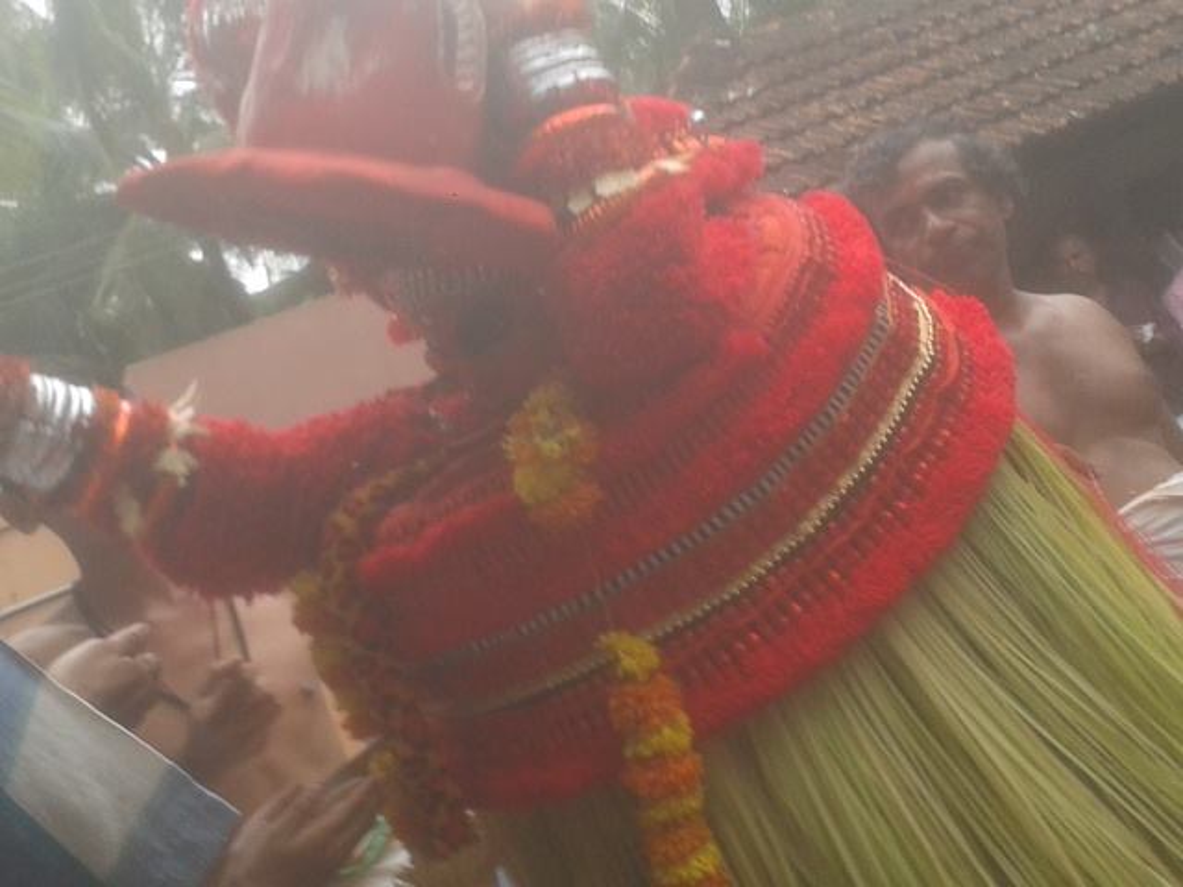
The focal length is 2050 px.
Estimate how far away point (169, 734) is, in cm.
185.4
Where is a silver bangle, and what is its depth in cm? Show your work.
Position in the image: (555, 76)
Edge pixels: (509, 85), (607, 67)
Span in the image = sqrt((607 - 509)^2 + (85 - 67)^2) = 100 px
True span: about 9.0 cm
Distance from the camera = focal length * true span / span in the image = 2050 * 9.0 / 100 = 184.5 cm
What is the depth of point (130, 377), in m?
1.911
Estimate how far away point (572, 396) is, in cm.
191.1
